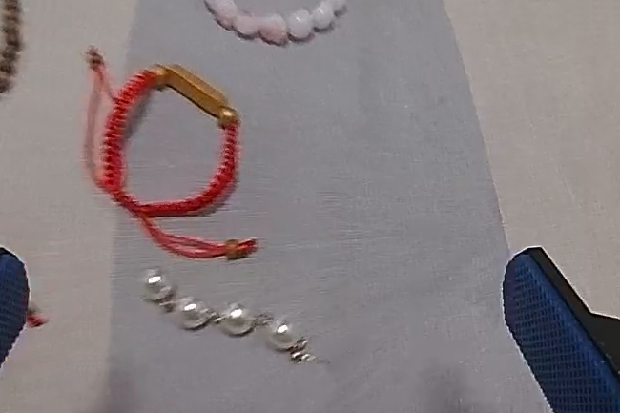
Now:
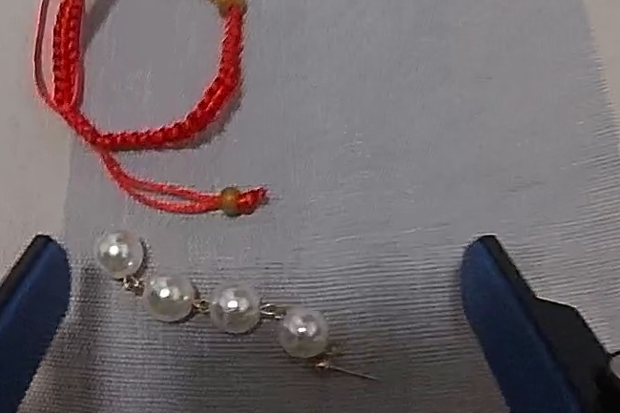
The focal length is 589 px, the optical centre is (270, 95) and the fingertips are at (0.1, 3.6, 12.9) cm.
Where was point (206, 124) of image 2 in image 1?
[213, 199]
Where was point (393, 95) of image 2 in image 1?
[341, 182]
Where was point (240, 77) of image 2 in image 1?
[237, 169]
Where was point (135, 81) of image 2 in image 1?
[162, 170]
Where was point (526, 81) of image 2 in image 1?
[435, 173]
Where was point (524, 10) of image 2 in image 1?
[434, 123]
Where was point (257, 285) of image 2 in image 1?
[251, 304]
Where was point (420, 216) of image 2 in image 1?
[363, 262]
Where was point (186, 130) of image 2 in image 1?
[201, 202]
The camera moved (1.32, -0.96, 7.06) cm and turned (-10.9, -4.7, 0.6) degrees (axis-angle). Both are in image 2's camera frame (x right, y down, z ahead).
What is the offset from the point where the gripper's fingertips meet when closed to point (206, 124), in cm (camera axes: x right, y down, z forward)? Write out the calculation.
Same point in image 1: (213, 199)
Lens distortion: small
Corrected for the turn = (213, 199) rotated by (10.9, 4.7, -0.6) degrees = (263, 86)
Disparity in x = 263 - 206 = 57 px
Pixels from centre = 263 - 270 = -7 px
Depth = (focal length * move right - pixels from centre * move ahead) / disparity = (589 * 1.32 - (-7) * 7.06) / 57 = (777.48 - (-49.42)) / 57 = 826.9 / 57 = 14.5 cm
Right of the camera = (x - centre x) * depth / focal length = (206 - 270) * 14.5 / 589 = -1.6 cm
Down from the camera = (y - centre y) * depth / focal length = (124 - 95) * 14.5 / 589 = 0.7 cm
Offset = (right, down, depth) - fingertips = (-1.6, 0.7, 14.5) - (0.1, 3.6, 12.9) = (-1.7, -2.9, 1.6) cm
Would closing now pinch that exact spot? no
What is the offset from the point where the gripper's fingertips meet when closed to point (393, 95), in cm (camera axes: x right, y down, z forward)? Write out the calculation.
Same point in image 1: (341, 182)
Lens distortion: small
Corrected for the turn = (341, 182) rotated by (10.9, 4.7, -0.6) degrees = (390, 69)
Disparity in y = 69 - 95 = -26 px
Pixels from centre = 69 - 95 = -26 px
Depth = (focal length * move down - pixels from centre * move ahead) / disparity = (589 * (-0.96) - (-26) * 7.06) / (-26) = (-565.44 - (-183.56)) / (-26) = -381.88 / (-26) = 14.7 cm
Right of the camera = (x - centre x) * depth / focal length = (393 - 270) * 14.7 / 589 = 3.1 cm
Down from the camera = (y - centre y) * depth / focal length = (95 - 95) * 14.7 / 589 = 0.0 cm
Offset = (right, down, depth) - fingertips = (3.1, 0.0, 14.7) - (0.1, 3.6, 12.9) = (3.0, -3.6, 1.8) cm
Would closing now pinch that exact spot? no
